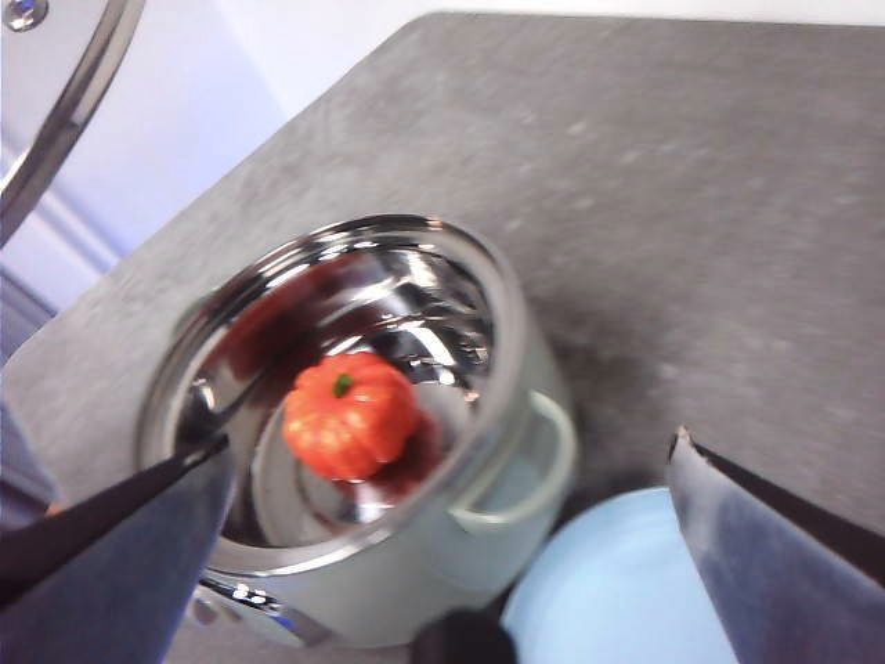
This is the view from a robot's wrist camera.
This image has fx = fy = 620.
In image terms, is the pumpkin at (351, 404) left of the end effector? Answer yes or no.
yes
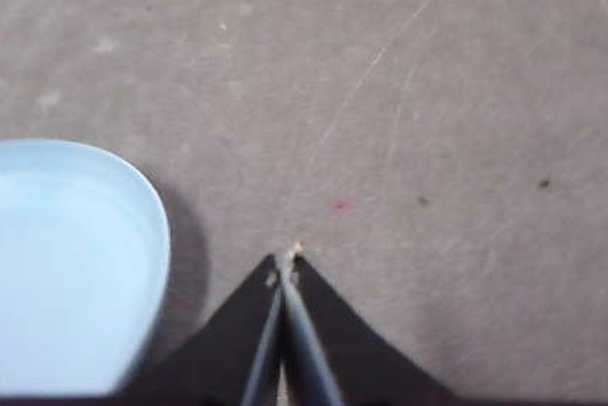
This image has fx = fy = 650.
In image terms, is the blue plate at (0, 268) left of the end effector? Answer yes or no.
yes
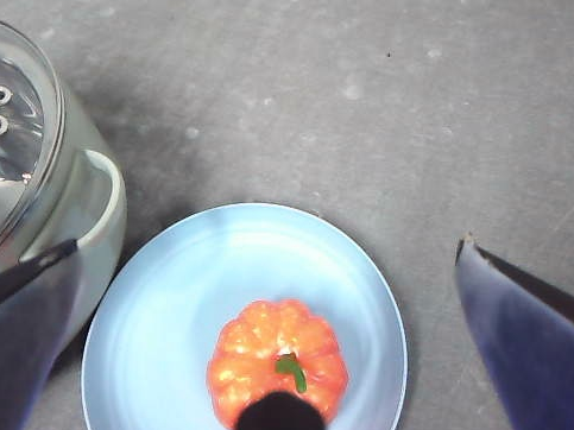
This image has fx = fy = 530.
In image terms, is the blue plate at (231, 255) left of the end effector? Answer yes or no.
yes
